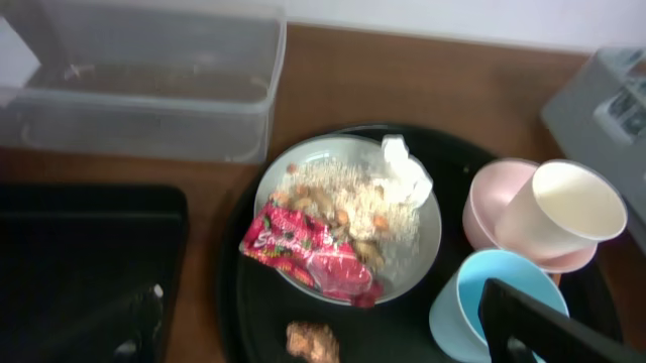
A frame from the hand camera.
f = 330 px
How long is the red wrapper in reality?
roughly 12.6 centimeters
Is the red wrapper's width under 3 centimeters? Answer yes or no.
no
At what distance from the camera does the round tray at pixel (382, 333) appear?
roughly 28.4 centimeters
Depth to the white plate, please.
roughly 38.1 centimeters
